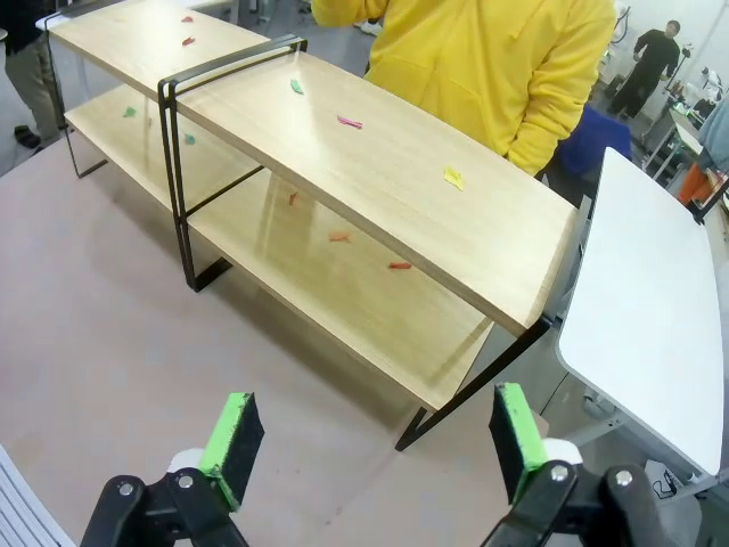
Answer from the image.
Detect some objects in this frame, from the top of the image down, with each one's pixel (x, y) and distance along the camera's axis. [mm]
white table: [686, 133]; 2577 mm
blue chair: [582, 153]; 1717 mm
yellow paper scrap: [455, 178]; 375 mm
red paper scrap: [335, 236]; 545 mm
white table: [641, 327]; 796 mm
white table: [111, 365]; 518 mm

